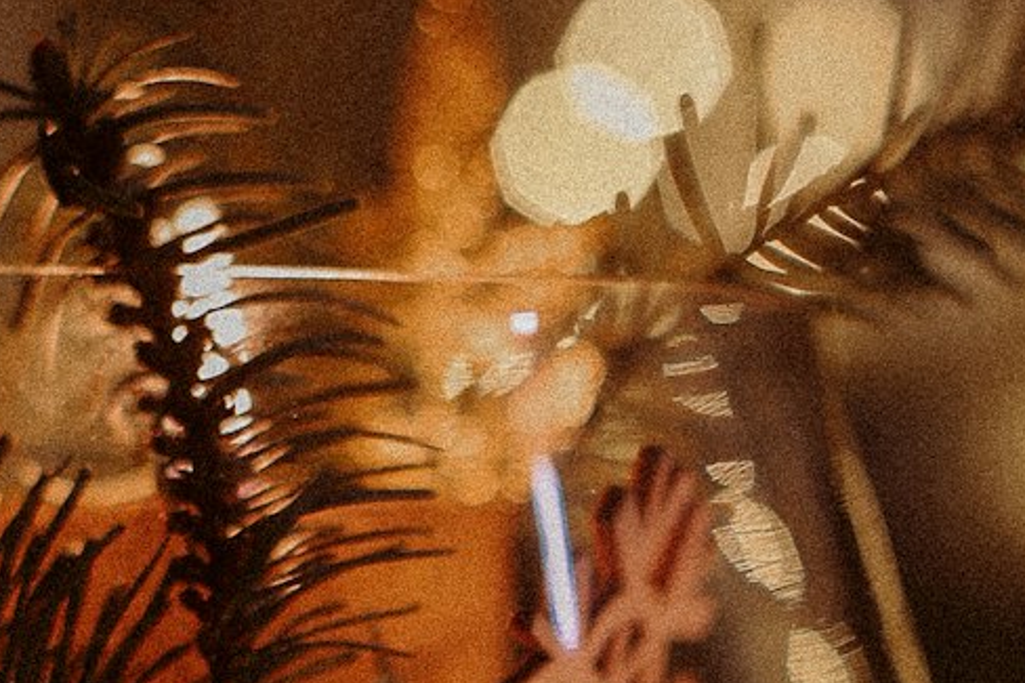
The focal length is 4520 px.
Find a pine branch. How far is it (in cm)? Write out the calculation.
Pixel: (219, 360)
Edge pixels: (118, 45), (320, 669)
Apparent span = √((320 − 118)² + (669 − 45)²) = 656 px
True span ≈ 6.4 cm
Distance from the camera = focal length × true span ÷ apparent span = 4520 × 6.4 ÷ 656 = 44.1 cm
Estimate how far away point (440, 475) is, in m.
0.45
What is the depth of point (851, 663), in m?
0.48
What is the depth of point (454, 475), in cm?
44.5
